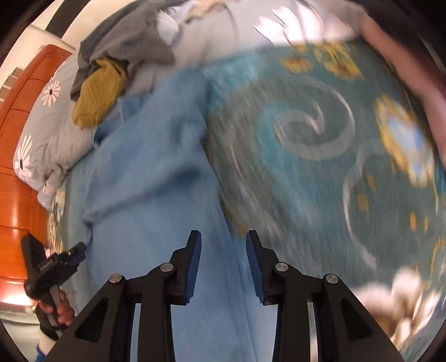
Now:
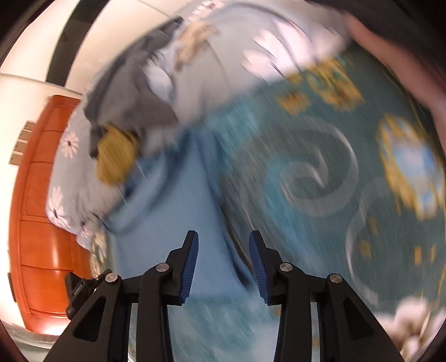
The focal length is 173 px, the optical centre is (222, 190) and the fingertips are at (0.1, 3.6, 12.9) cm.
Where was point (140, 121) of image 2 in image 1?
[137, 54]
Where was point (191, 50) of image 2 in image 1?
[207, 8]
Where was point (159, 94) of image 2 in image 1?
[163, 35]
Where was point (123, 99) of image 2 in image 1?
[127, 31]
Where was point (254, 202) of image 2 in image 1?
[242, 140]
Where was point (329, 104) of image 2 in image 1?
[330, 71]
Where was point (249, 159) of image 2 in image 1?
[243, 101]
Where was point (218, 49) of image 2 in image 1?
[235, 12]
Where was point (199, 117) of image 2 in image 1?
[196, 63]
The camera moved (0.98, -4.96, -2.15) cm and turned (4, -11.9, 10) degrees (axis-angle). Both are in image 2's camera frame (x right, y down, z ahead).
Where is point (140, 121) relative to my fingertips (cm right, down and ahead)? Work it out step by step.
Match in image 1: (137, 54)
Lens distortion: too large to triangulate
Estimated depth: about 19.9 cm
Right of the camera: about -10.9 cm
Down from the camera: about -9.3 cm
Offset = (right, down, depth) - fingertips = (-10.9, -9.3, 19.9) - (0.1, 3.6, 12.9) = (-11.0, -12.9, 7.0) cm
Is that point where the fingertips would close? no
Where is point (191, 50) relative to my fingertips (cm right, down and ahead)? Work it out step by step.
Match in image 1: (207, 8)
Lens distortion: too large to triangulate
Estimated depth: about 19.4 cm
Right of the camera: about -4.8 cm
Down from the camera: about -21.4 cm
Offset = (right, down, depth) - fingertips = (-4.8, -21.4, 19.4) - (0.1, 3.6, 12.9) = (-4.9, -25.0, 6.5) cm
Is that point where the fingertips would close? no
